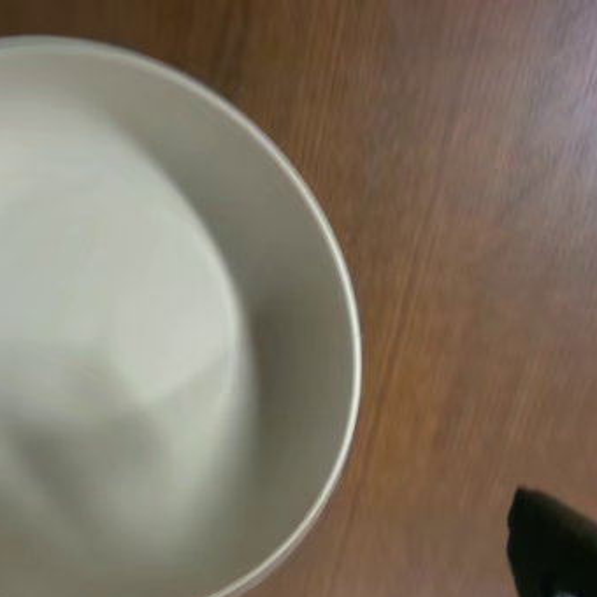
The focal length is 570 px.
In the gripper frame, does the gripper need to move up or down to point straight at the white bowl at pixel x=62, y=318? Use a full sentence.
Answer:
In gripper coordinates, the vertical direction toward the white bowl at pixel x=62, y=318 is down.
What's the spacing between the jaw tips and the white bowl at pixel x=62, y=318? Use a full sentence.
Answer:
The straight-line distance between the gripper tips and the white bowl at pixel x=62, y=318 is 15.3 cm.
